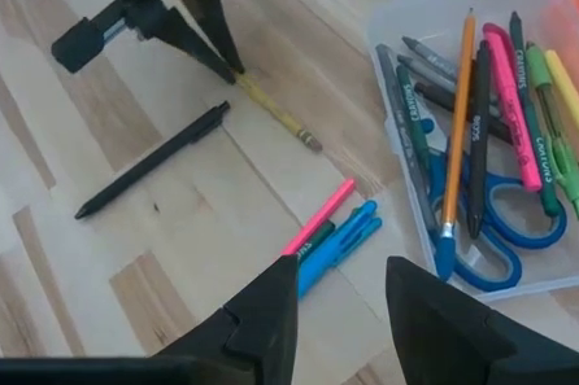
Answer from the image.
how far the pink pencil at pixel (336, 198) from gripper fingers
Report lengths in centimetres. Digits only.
17.9

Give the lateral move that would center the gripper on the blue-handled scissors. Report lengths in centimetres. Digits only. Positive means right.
10.8

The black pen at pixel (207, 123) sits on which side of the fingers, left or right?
left

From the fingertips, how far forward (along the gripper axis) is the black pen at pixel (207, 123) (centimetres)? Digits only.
23.3

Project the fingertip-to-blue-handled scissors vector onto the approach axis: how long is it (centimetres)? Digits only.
13.2

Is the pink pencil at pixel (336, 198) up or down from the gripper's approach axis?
down

